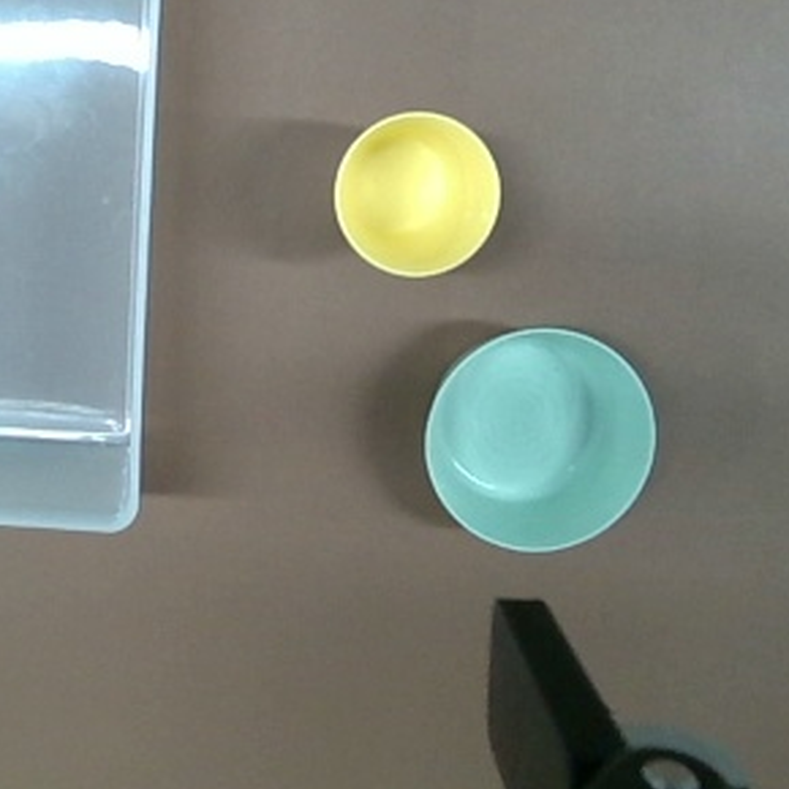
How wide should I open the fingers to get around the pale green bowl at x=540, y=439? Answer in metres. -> 0.121
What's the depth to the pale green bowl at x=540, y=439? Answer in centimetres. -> 59.0
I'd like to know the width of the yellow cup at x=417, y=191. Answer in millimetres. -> 86
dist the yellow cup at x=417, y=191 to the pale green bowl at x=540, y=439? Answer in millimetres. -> 157
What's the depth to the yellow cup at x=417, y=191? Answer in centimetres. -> 56.6
